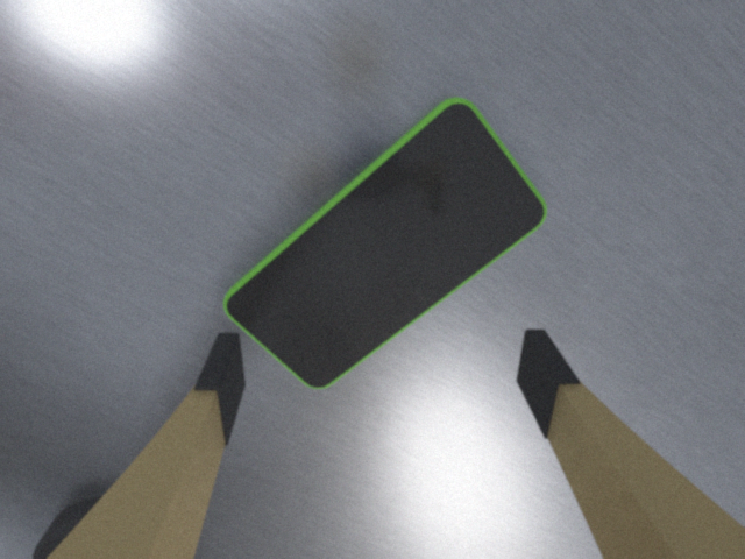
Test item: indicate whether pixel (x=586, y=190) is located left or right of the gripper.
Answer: Should be right.
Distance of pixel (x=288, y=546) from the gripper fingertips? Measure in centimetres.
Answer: 24.0 centimetres, roughly.
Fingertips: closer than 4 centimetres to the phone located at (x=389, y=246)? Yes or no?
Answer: No.
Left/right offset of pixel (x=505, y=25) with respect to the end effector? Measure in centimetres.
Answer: Close to 5.7 centimetres to the right.
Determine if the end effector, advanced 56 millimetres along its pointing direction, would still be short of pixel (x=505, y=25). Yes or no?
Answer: Yes.
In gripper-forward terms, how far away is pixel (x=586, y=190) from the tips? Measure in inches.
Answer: Pixel (x=586, y=190): 4.0 inches.
